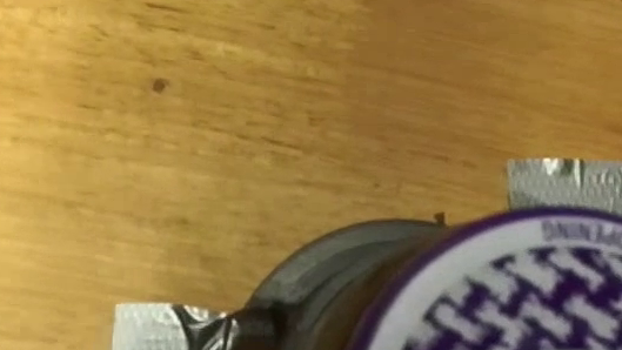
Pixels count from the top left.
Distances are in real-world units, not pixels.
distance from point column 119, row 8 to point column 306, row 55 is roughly 5.8 cm
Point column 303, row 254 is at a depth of 25.3 cm.
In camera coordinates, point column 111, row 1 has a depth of 26.7 cm.
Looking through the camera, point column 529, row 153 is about 26.8 cm away.
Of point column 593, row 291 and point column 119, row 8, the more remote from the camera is point column 119, row 8.
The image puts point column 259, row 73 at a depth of 26.6 cm.
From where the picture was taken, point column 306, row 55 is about 26.9 cm away.
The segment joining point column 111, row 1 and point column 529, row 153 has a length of 13.6 cm.
